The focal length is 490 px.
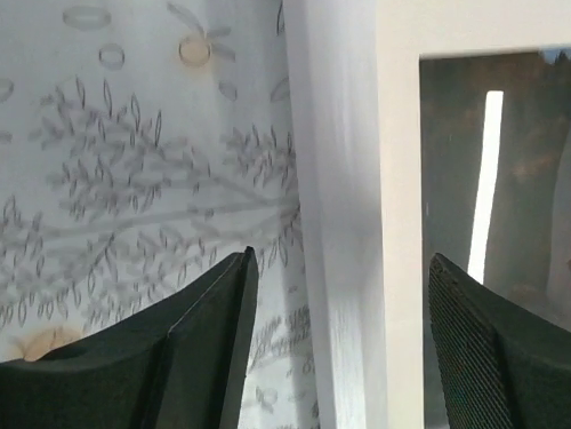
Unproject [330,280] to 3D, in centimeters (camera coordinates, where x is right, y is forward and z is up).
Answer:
(1.6, 17.3, -2.3)

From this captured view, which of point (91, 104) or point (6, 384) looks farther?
point (91, 104)

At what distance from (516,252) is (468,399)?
0.114 m

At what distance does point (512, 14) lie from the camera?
157mm

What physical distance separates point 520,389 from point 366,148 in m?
0.103

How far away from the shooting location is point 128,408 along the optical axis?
0.068 m

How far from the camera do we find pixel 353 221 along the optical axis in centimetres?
16.5

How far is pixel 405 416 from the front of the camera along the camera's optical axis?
8.13 inches

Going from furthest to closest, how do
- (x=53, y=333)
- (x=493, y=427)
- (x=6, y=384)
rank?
(x=53, y=333) > (x=493, y=427) > (x=6, y=384)

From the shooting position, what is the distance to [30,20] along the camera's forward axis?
13.5 centimetres

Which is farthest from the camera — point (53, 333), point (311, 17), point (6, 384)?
point (53, 333)

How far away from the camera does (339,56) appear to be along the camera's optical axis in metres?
0.147

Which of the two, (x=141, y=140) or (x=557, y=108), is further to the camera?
(x=557, y=108)

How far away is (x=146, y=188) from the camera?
15.5cm

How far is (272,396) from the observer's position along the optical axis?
19.0 centimetres

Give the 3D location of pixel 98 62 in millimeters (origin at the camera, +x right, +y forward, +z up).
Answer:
(-51, 142, 42)

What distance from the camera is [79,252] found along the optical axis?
158mm

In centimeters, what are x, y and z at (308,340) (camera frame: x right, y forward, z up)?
(0.9, 18.5, -4.7)

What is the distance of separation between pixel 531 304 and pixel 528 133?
7.6 cm

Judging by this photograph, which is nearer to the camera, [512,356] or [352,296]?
[512,356]

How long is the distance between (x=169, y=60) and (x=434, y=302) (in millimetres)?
101

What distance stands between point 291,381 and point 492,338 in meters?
0.123

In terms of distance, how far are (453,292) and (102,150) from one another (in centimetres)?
10.6
